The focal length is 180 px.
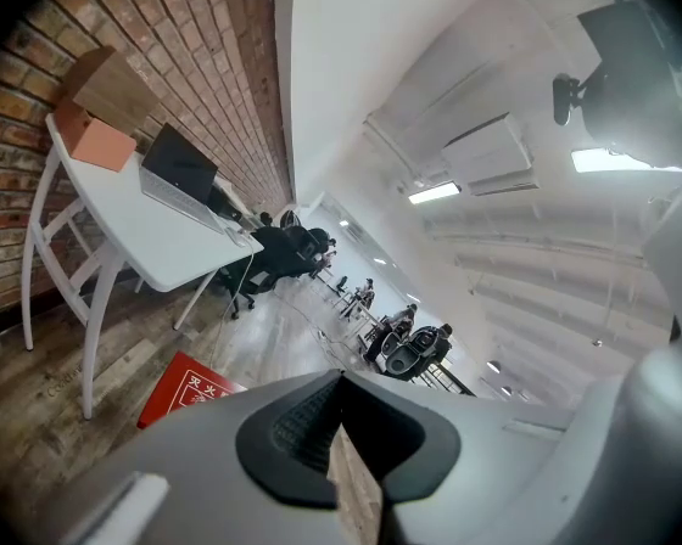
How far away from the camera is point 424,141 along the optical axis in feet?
7.418

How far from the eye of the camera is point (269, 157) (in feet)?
4.840

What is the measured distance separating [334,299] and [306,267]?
340.2 cm

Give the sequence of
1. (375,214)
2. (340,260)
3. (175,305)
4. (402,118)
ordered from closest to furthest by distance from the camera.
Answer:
(175,305) → (402,118) → (375,214) → (340,260)

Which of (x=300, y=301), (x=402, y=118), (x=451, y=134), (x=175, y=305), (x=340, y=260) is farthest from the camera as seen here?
(x=340, y=260)

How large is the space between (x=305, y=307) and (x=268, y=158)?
2664mm

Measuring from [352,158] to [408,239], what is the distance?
7.441 feet

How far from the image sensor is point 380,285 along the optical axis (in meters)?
4.945

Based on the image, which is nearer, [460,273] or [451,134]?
[451,134]

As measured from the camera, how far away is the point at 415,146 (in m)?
2.438

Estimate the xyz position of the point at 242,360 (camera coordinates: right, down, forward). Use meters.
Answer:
(-0.718, 0.641, 1.161)

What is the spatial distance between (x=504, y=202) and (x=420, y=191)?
1391mm

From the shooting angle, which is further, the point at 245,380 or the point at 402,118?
the point at 402,118

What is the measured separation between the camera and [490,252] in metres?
3.326

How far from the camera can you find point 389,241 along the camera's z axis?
169.82 inches

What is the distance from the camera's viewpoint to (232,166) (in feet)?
3.612

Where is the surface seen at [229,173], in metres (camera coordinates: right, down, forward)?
(-0.814, -0.739, 1.147)

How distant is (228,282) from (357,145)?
11.205 ft

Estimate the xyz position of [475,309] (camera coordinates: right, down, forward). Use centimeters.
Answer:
(398.8, 106.3, 466.3)

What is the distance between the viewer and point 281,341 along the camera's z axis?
185.4 cm

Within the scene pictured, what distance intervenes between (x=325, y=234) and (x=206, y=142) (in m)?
0.998

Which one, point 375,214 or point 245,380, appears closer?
point 245,380

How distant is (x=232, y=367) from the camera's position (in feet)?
3.358
